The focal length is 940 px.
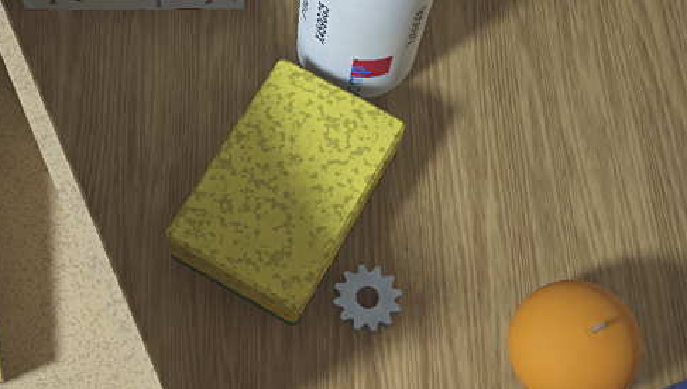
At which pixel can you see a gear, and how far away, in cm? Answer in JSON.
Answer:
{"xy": [359, 312], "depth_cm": 47.1}

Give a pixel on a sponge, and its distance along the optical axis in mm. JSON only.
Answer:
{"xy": [285, 190], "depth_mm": 462}

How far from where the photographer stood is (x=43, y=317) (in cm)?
46.0

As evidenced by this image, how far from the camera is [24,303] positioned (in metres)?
0.462

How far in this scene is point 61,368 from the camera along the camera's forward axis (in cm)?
45.2

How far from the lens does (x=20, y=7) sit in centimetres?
52.7

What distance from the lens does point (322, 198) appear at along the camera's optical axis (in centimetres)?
46.3

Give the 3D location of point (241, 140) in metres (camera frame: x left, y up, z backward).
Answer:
(0.051, 0.027, -0.470)

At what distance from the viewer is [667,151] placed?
0.529 metres

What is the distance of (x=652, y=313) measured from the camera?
0.494 m

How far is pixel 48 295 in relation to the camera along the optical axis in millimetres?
464
